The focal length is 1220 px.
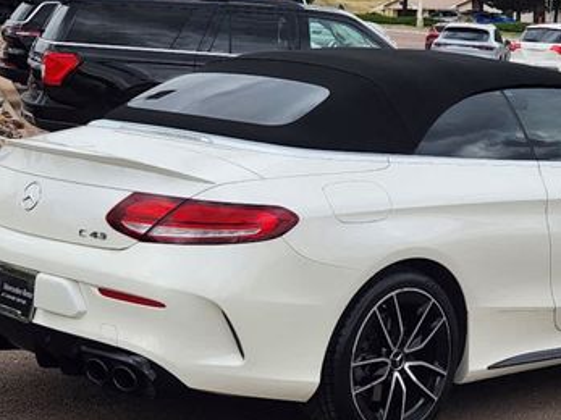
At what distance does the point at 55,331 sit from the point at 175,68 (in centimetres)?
774

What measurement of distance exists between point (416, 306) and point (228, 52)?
7809 mm

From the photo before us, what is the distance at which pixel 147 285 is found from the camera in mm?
4266

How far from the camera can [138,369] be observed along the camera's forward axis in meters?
4.30

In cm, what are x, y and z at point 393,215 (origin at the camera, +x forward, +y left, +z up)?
(462, -43, -2)

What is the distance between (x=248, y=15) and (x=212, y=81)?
273 inches

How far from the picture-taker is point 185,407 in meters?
5.25

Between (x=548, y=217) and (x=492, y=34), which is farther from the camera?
(x=492, y=34)

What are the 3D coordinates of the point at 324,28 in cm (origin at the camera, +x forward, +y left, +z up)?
(1264, -45, 189)

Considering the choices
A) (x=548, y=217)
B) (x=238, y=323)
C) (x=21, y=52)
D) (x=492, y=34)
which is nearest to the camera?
(x=238, y=323)

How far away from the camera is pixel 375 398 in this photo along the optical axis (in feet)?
15.4

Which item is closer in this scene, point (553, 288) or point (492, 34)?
point (553, 288)

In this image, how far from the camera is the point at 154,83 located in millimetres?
11933

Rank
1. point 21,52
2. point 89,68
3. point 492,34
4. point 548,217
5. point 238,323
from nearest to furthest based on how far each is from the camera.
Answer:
point 238,323 < point 548,217 < point 89,68 < point 21,52 < point 492,34

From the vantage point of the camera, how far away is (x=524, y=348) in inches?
203

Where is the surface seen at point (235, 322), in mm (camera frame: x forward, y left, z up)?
(4287, 157, -392)

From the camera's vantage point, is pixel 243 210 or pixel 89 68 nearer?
pixel 243 210

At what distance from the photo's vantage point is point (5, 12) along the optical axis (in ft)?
153

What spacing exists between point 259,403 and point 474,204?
1.30m

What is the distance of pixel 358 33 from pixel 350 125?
316 inches

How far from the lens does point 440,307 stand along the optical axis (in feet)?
15.7

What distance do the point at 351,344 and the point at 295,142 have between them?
0.82m

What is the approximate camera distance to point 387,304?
4.63m
